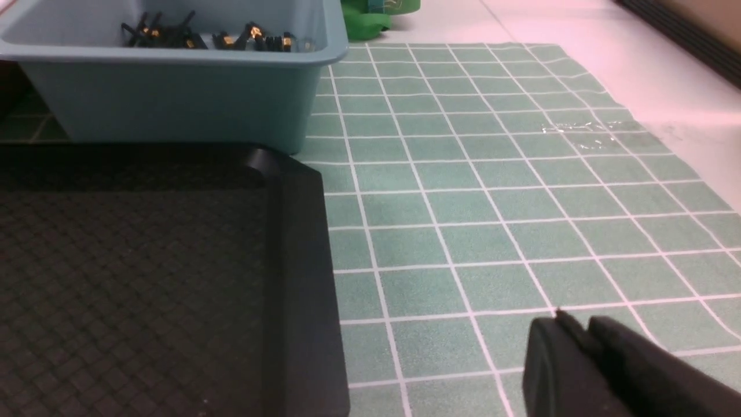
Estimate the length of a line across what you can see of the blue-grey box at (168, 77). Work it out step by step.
Actual size ≈ 18.8 cm
Endpoints: (28, 77), (319, 77)
Apparent size = 319 − 28 = 291 px
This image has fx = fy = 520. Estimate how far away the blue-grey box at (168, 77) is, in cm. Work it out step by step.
Distance from the camera = focal length × actual size / apparent size = 520 × 18.8 / 291 = 33.6 cm
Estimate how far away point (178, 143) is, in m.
0.393
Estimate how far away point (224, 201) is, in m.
0.359
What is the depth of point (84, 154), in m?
0.378
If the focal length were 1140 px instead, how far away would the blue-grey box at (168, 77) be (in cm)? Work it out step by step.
Distance from the camera = focal length × actual size / apparent size = 1140 × 18.8 / 291 = 73.6 cm
